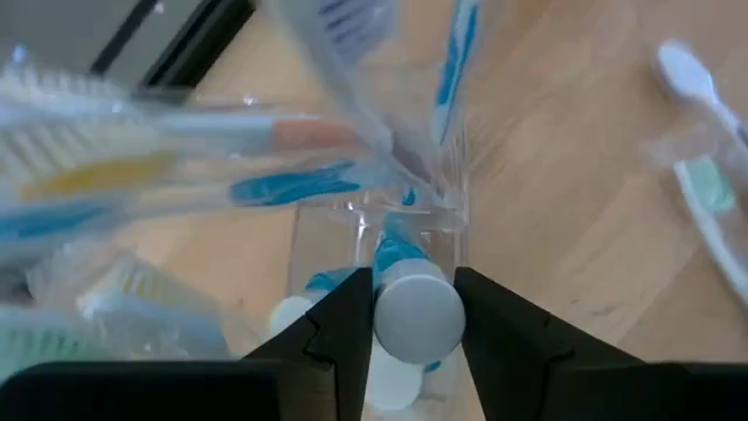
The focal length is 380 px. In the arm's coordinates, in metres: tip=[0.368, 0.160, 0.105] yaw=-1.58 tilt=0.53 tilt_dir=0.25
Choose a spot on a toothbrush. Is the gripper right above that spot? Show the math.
Toothbrush: pixel (690, 81)
Spot straight below the gripper: (412, 280)
Gap right in the image ≈ 0.140 m
Gap up in the image ≈ 0.100 m
Image right, in the arm's axes = (cos(yaw), sin(yaw)) = (cos(-1.58), sin(-1.58)) = (-0.009, -1.000)
Image up, in the arm's axes = (-sin(yaw), cos(yaw)) = (1.000, -0.009)
Move = gap right * image right + gap up * image up = 0.140 * (-0.009, -1.000) + 0.100 * (1.000, -0.009) = (0.099, -0.141) m
New position = tip + move = (0.368, 0.160) + (0.099, -0.141) = (0.467, 0.019) m
Distance to move = sqrt(0.099^2 + (-0.141)^2) = 0.172 m
Lined up (within 0.02 m)? 0.172 >= 0.02, so no
